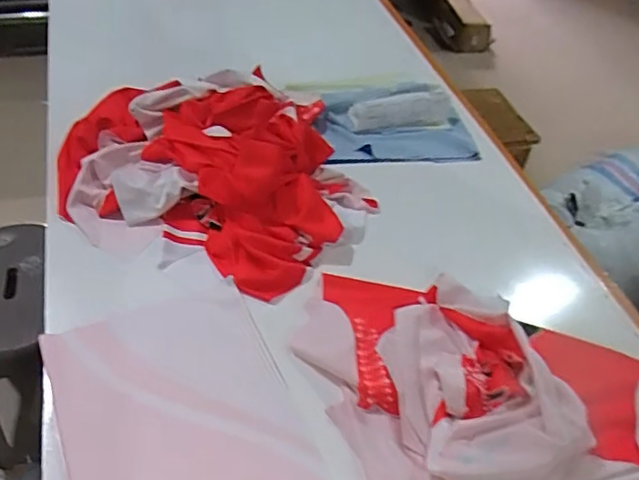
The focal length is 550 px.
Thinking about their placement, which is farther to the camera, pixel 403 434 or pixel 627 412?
pixel 627 412

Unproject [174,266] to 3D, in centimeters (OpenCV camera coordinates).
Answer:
(-20.7, 3.8, 76.8)

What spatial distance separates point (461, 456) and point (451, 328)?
17.5cm

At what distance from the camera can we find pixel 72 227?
80.3 cm

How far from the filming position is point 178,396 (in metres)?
0.647

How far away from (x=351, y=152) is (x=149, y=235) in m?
0.378

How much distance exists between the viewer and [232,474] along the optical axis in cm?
58.2

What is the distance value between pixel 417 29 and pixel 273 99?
1.842 m

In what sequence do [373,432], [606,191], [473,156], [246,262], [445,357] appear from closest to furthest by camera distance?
[373,432], [445,357], [246,262], [473,156], [606,191]

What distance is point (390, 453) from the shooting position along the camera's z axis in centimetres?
60.3

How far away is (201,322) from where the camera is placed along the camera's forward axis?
722mm

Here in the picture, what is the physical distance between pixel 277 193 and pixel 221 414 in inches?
13.10

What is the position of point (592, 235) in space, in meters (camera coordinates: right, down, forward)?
(0.523, -0.002, 1.166)

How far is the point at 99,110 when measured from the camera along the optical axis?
0.902 m

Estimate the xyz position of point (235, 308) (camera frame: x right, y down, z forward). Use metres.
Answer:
(-0.115, 0.093, 0.736)

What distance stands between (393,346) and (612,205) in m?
0.727

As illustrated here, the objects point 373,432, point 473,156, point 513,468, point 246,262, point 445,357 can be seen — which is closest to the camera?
point 513,468

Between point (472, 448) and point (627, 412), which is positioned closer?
point (472, 448)

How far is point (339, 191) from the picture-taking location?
891mm

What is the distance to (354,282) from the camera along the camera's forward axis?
30.60 inches

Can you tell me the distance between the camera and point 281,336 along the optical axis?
710 mm

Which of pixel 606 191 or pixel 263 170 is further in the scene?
pixel 606 191

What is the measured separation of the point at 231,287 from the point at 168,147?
0.282 metres
